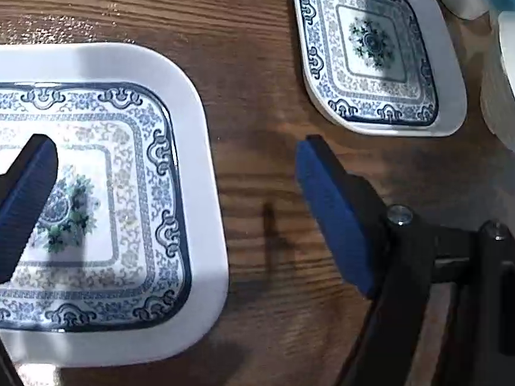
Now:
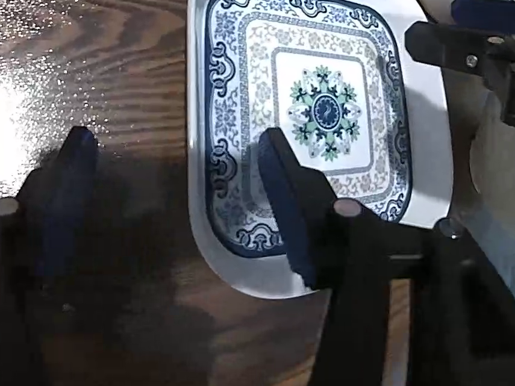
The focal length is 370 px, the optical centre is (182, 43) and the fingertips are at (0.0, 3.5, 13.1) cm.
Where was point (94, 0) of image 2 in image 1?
out of view
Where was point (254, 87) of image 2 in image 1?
[328, 22]
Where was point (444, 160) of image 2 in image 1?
[459, 91]
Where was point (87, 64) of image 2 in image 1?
out of view
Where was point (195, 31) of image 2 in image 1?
out of view
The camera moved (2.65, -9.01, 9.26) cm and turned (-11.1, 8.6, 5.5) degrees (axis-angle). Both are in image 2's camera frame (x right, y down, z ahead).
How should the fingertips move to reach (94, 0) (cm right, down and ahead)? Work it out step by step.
In image 1: out of view, so can't triangulate
Estimated depth: about 14.5 cm
Right of the camera = (x - centre x) * depth / focal length = (94 - 182) * 14.5 / 370 = -3.4 cm
Down from the camera = (y - centre y) * depth / focal length = (0 - 43) * 14.5 / 370 = -1.7 cm
From the fingertips = (right, down, depth) - fingertips = (-3.4, -1.7, 14.5) - (0.0, 3.5, 13.1) = (-3.4, -5.2, 1.4) cm
Between the fingers? no
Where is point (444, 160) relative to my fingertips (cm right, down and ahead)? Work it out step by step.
In image 1: (459, 91)
Lens distortion: too large to triangulate
Estimated depth: about 15.7 cm
Right of the camera: about 14.2 cm
Down from the camera: about 6.3 cm
From the fingertips = (right, down, depth) - fingertips = (14.2, 6.3, 15.7) - (0.0, 3.5, 13.1) = (14.2, 2.8, 2.6) cm
Between the fingers? no
